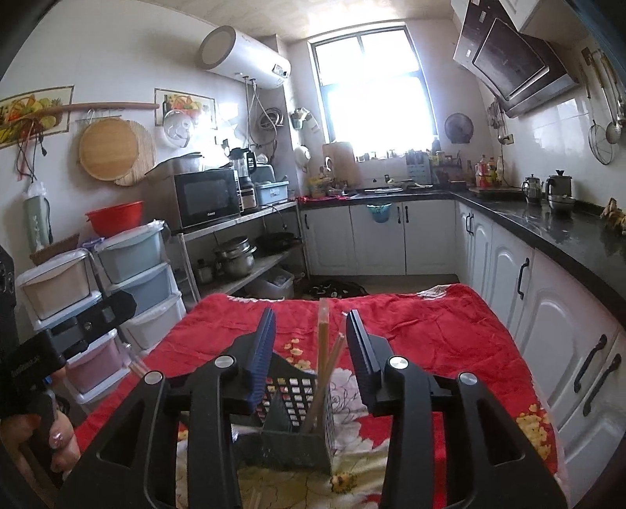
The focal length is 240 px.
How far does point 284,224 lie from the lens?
203.1 cm

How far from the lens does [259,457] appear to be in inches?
8.20

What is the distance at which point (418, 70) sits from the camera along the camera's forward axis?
1.676 meters

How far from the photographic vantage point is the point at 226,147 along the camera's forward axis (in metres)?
1.647

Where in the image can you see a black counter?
(567, 231)

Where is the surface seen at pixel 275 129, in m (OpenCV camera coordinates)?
(-0.322, -1.160, 1.944)

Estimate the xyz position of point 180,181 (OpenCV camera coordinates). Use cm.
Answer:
(-59.4, -34.9, 93.9)

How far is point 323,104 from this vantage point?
7.122ft

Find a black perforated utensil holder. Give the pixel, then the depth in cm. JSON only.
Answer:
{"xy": [290, 425], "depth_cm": 25.5}

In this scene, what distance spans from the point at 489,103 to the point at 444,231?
1.318 m

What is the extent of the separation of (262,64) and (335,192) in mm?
1313

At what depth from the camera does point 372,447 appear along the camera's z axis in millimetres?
220

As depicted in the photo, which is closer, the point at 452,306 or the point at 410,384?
the point at 410,384

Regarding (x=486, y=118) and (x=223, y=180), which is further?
(x=486, y=118)

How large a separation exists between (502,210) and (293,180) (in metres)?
1.808

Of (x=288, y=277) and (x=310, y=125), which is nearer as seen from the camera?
(x=288, y=277)

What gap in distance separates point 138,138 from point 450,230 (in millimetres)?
2121

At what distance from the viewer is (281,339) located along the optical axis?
484 millimetres

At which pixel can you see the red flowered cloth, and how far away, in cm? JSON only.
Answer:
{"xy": [430, 333], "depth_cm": 40.7}

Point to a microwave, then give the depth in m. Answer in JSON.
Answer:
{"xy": [207, 197], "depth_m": 1.084}

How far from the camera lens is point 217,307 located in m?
0.655
